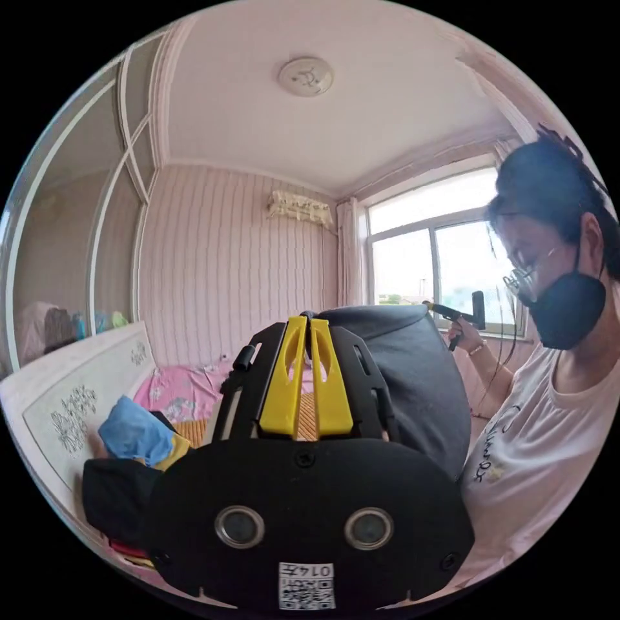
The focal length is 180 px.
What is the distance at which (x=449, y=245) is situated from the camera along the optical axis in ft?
6.228

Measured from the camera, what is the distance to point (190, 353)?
2036 mm

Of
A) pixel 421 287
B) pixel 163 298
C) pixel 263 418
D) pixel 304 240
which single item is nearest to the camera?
pixel 263 418

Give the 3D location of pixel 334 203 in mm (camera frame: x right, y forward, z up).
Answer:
(434, 3113, 2176)

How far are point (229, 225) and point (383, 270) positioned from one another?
8.158 feet

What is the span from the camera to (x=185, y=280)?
1964 millimetres

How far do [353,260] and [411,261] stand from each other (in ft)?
3.089

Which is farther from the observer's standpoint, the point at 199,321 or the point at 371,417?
the point at 199,321

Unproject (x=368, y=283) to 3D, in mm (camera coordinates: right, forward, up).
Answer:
(981, 3028, 563)

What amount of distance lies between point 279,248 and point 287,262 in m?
0.249

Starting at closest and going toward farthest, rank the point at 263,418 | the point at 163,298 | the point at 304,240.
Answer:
the point at 263,418, the point at 163,298, the point at 304,240

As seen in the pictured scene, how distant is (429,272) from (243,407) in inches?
110.32

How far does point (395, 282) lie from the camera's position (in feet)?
8.779

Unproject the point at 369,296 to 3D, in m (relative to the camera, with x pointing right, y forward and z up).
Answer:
(0.997, 3.021, 0.337)

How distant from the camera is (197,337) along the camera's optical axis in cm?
208.8

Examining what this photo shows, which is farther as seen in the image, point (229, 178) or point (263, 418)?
point (229, 178)

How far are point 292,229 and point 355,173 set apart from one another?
1.450m

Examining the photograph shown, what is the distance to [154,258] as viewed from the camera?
170.3 cm

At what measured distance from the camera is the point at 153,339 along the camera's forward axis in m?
1.763

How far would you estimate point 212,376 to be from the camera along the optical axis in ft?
5.692

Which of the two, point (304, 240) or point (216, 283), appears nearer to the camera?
point (216, 283)

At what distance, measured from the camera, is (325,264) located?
3.099m

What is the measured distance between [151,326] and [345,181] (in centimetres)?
374.1
